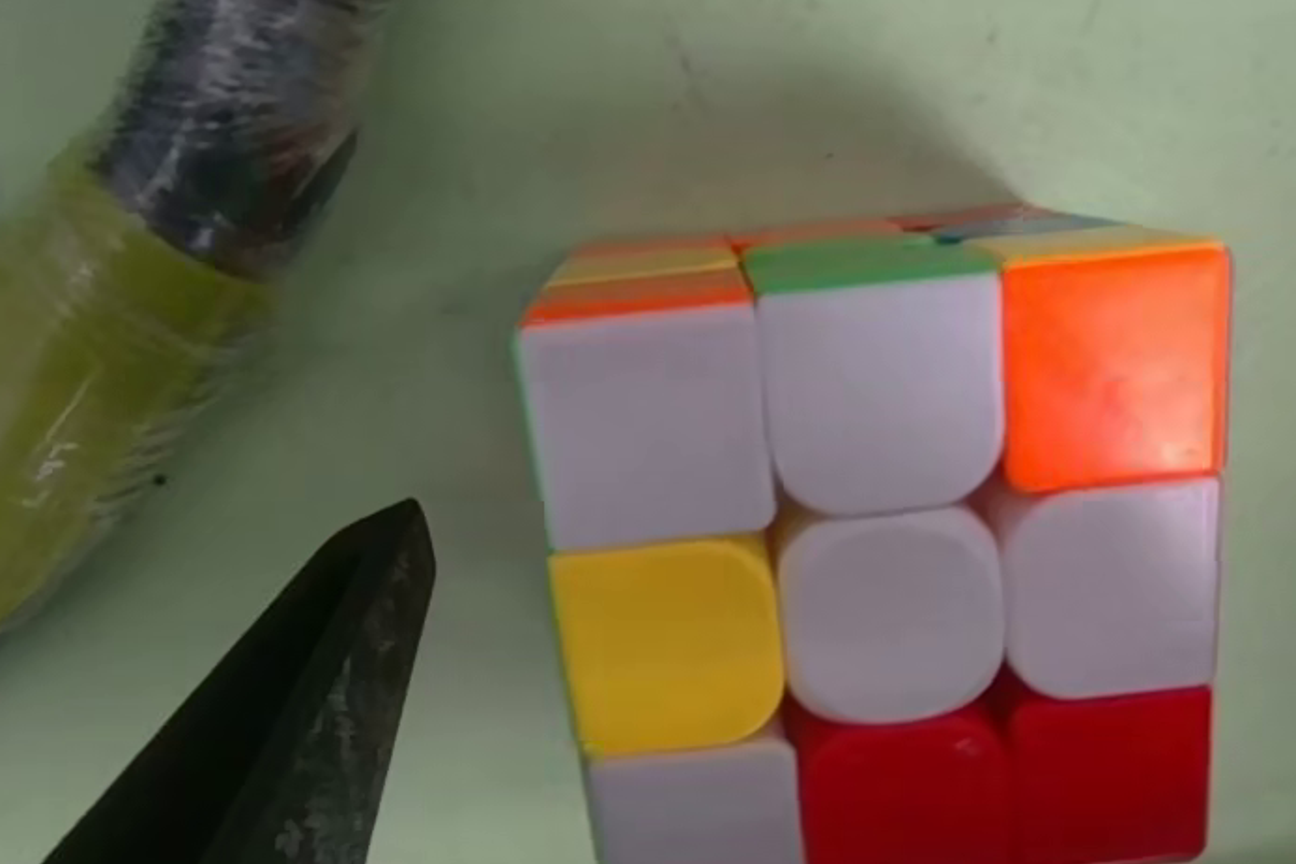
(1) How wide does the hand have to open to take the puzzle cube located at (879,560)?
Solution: Looks like 1.8cm.
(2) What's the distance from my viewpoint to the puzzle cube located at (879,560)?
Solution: It's roughly 9.6cm from the lens.
